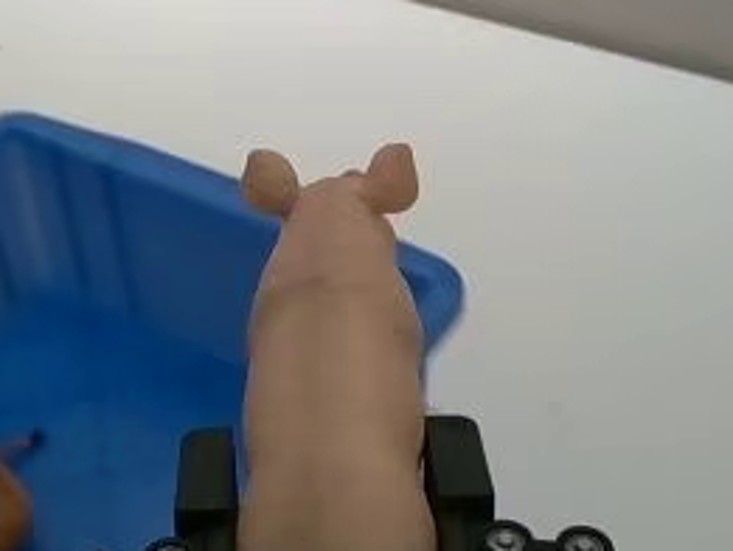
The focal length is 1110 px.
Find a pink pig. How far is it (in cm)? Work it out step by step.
Location: (338, 527)
Endpoints: (245, 413), (422, 413)
Size in pixels = 422 - 245 = 177 px
True size ~ 2.6 cm
Depth = focal length * true size / size in pixels = 1110 * 2.6 / 177 = 16.3 cm
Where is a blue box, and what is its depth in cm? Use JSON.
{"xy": [51, 276], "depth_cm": 40.0}
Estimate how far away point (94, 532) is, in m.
0.32
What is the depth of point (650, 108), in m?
0.49
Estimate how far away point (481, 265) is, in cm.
41.2
